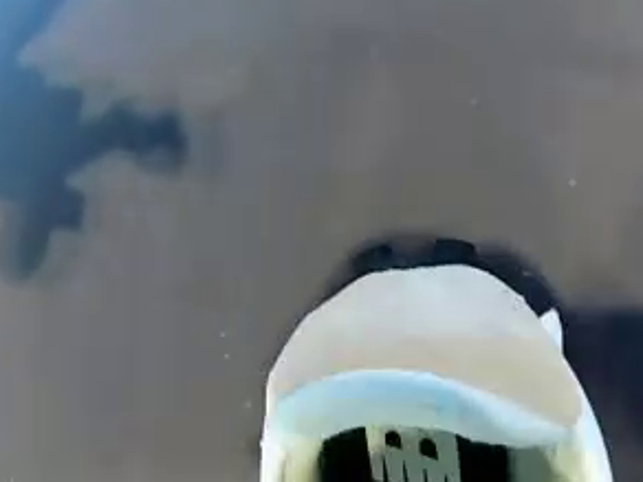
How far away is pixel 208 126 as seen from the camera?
0.220 meters

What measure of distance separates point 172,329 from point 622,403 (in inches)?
7.63

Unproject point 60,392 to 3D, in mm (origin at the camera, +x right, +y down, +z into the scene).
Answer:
(-150, 71, 222)

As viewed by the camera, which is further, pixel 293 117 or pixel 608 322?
pixel 293 117

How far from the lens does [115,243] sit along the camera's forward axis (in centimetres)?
22.4

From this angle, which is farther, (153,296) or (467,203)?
(153,296)

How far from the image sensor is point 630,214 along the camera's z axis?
15.6 centimetres

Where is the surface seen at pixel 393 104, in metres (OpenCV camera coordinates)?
(0.028, -0.060, 0.194)

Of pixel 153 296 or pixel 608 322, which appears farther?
pixel 153 296

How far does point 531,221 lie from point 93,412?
22.6 centimetres

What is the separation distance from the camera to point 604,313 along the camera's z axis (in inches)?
5.97

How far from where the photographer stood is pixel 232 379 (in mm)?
190

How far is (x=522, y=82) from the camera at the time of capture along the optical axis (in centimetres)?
18.1

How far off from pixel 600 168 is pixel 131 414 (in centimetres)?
23.7

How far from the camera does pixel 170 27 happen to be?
0.248m

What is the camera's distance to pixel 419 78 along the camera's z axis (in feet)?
0.636

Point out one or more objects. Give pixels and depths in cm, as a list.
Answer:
- insole (419,469): 10.9 cm

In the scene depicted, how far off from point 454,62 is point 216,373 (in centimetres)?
16.9
